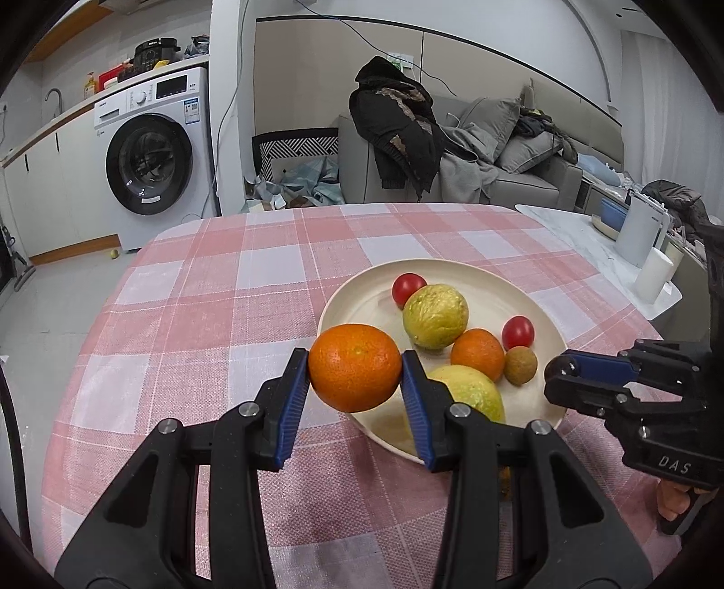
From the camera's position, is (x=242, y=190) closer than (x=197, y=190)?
No

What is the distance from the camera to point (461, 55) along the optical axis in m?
1.382

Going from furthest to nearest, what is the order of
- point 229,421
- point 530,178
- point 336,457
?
point 530,178 > point 336,457 > point 229,421

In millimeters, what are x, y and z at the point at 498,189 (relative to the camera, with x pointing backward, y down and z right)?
(-1163, -453, 698)

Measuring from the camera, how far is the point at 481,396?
0.372 ft

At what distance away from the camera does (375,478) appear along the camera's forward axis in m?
0.128

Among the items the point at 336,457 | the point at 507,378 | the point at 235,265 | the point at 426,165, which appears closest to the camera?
the point at 336,457

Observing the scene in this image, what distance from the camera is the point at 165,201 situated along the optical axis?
3.304 ft

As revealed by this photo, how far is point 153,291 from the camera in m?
0.243

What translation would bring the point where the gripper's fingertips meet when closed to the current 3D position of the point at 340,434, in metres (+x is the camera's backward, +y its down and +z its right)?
(-0.020, 0.057, -0.008)

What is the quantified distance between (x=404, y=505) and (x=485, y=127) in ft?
5.507

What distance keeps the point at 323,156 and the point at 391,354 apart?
5.872 ft

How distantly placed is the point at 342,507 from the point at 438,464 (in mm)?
90

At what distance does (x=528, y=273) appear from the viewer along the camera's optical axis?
11.96 inches

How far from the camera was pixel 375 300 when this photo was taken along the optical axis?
239 mm

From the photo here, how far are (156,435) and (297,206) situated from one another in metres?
1.397

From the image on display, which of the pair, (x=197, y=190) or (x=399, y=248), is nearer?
(x=399, y=248)

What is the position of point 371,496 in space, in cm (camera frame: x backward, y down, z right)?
(-11.9, 11.6, 0.9)

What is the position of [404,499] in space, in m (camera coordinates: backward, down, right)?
(-0.117, 0.119, 0.028)

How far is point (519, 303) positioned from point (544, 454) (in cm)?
19.9

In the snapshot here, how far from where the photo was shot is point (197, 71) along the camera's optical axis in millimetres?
764

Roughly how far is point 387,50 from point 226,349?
1.928 m

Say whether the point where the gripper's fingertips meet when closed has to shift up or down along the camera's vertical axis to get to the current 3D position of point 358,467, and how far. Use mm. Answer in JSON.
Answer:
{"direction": "down", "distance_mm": 70}

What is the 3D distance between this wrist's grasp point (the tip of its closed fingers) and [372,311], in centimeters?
10.1

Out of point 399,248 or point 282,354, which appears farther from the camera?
point 399,248

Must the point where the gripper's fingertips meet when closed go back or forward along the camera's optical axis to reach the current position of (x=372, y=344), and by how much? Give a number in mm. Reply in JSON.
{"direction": "back", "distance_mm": 22}

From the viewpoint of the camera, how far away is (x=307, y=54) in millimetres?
1259
